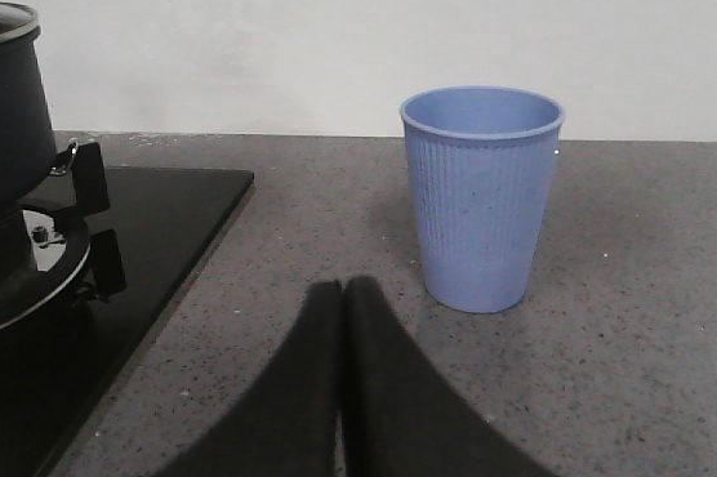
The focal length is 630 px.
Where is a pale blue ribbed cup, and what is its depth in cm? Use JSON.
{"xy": [481, 142], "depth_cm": 28.4}
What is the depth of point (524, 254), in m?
0.319
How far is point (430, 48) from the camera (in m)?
0.555
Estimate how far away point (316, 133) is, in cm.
60.3
